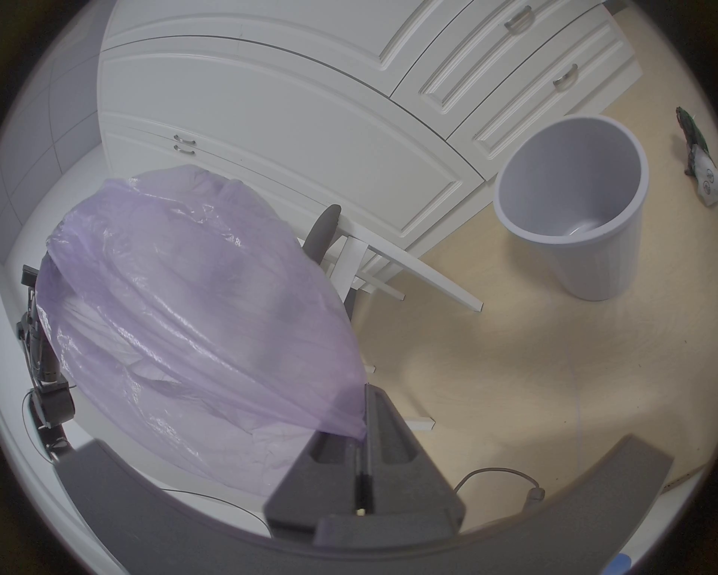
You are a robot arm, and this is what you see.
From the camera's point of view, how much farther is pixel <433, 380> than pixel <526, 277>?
13.2 centimeters
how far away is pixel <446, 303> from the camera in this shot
57.7 centimeters
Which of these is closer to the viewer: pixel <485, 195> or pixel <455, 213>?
pixel <485, 195>
